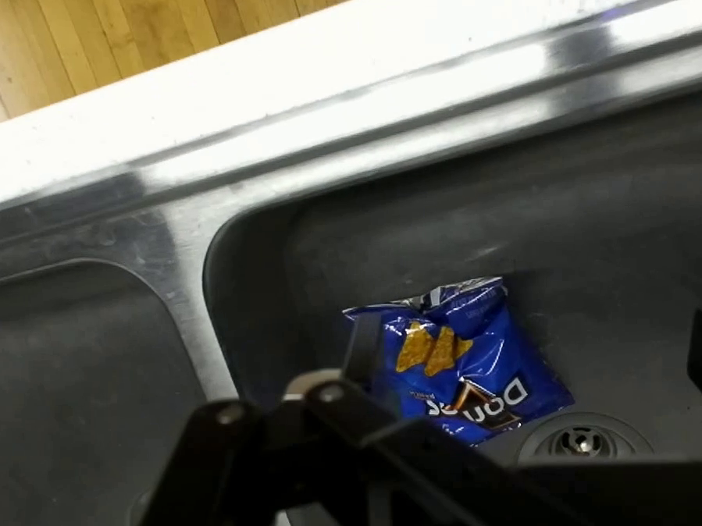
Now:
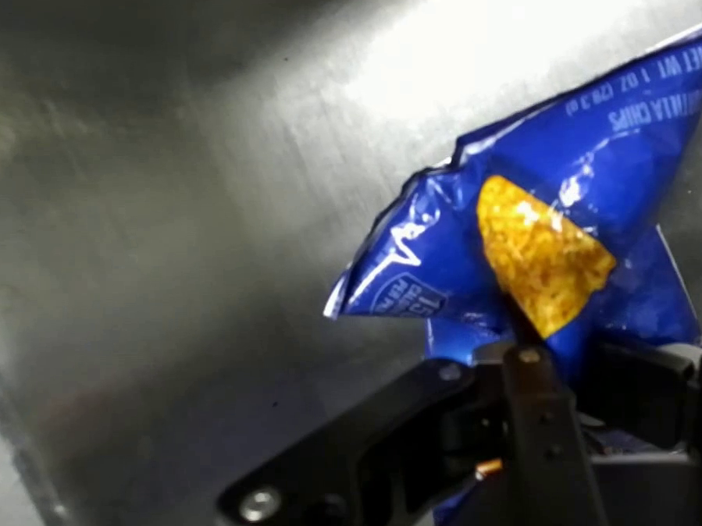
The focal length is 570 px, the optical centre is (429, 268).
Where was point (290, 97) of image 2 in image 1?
[325, 257]
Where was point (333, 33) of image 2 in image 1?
[349, 233]
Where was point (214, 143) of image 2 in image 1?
[290, 281]
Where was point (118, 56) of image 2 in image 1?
[265, 260]
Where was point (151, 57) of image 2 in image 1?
[274, 254]
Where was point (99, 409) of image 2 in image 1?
[268, 408]
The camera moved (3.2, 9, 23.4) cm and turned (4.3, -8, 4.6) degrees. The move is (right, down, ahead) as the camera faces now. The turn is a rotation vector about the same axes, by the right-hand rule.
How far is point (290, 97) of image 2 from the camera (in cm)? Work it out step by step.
Same point in image 1: (325, 257)
Lens distortion: small
Without the rotation = (325, 257) rotated by (-4.3, 8, -4.6) degrees = (407, 305)
Shift in y = 305 − 97 = 208 px
Pixels from centre = 305 − 268 = 37 px
Depth = (focal length × move down − pixels from centre × move ahead) / shift = (570 × 9 − 37 × 23.4) / 208 = (5130 − 865.8) / 208 = 4264.2 / 208 = 20.5 cm
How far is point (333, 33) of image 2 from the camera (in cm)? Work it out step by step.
Same point in image 1: (349, 233)
Lens distortion: small
Without the rotation = (349, 233) rotated by (-4.3, 8, -4.6) degrees = (428, 279)
Shift in y = 279 − 33 = 246 px
Pixels from centre = 279 − 268 = 11 px
Depth = (focal length × move down − pixels from centre × move ahead) / shift = (570 × 9 − 11 × 23.4) / 246 = (5130 − 257.4) / 246 = 4872.6 / 246 = 19.8 cm
